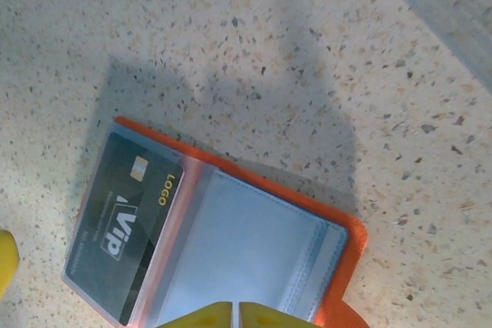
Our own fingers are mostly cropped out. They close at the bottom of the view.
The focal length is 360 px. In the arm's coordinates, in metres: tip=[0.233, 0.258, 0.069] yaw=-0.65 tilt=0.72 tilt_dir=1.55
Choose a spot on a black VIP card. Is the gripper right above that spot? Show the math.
Black VIP card: pixel (127, 205)
Going straight down, the gripper lands at: (292, 290)
Offset right in the picture ≈ -0.084 m
Offset up in the picture ≈ 0.035 m
Picture right, in the arm's axes = (cos(yaw), sin(yaw)) = (cos(-0.65), sin(-0.65)) = (0.796, -0.605)
Picture up, in the arm's axes = (-sin(yaw), cos(yaw)) = (0.605, 0.796)
Move = offset right × picture right + offset up × picture up = -0.084 × (0.796, -0.605) + 0.035 × (0.605, 0.796) = (-0.046, 0.079) m
Goal = tip + move = (0.233, 0.258) + (-0.046, 0.079) = (0.187, 0.337) m
Length of the move = √((-0.046)² + 0.079²) = 0.091 m
Lined up (within 0.02 m)? 0.091 ≥ 0.02, so no
